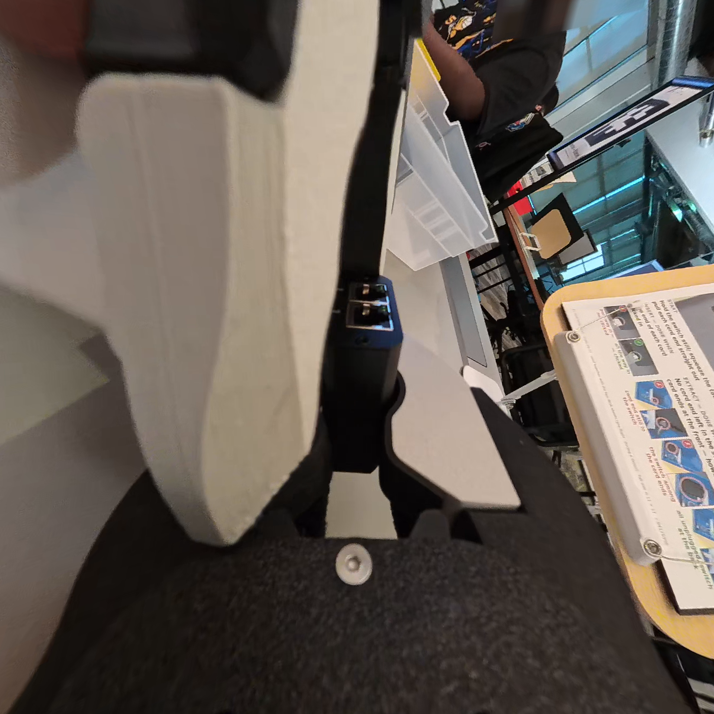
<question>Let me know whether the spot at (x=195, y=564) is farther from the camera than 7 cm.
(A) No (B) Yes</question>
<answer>A</answer>
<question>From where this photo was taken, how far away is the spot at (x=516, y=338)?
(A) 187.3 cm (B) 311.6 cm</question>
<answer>B</answer>
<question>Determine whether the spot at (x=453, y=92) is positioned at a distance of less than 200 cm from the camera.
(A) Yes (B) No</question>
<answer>A</answer>
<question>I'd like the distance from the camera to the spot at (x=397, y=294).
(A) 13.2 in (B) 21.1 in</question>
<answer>A</answer>
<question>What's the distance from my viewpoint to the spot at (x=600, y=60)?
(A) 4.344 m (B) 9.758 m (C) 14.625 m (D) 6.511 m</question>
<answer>A</answer>
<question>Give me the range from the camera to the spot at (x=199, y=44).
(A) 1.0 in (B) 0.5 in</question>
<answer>A</answer>
